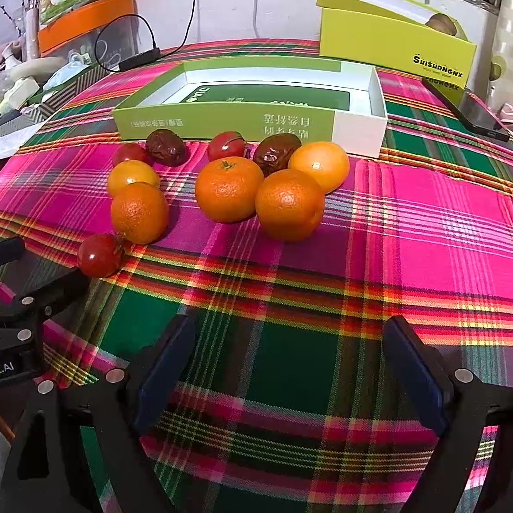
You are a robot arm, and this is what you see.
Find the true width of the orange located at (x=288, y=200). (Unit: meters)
0.033
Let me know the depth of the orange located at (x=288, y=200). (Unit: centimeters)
12.6
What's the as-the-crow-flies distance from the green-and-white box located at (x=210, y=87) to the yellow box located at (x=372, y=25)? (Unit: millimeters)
289
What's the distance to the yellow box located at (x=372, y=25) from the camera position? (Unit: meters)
0.318
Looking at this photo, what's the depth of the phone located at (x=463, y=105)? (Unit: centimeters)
27.1
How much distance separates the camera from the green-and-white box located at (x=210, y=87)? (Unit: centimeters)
28.9
